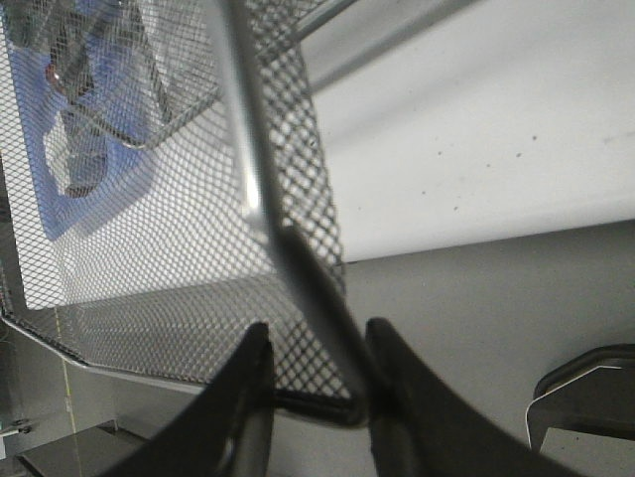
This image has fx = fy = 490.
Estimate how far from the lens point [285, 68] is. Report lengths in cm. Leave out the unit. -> 13.6
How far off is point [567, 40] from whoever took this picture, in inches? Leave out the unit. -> 6.2
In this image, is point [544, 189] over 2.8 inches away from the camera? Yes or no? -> Yes
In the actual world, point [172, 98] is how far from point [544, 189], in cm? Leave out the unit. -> 17.4
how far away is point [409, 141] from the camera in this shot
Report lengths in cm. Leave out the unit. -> 20.6
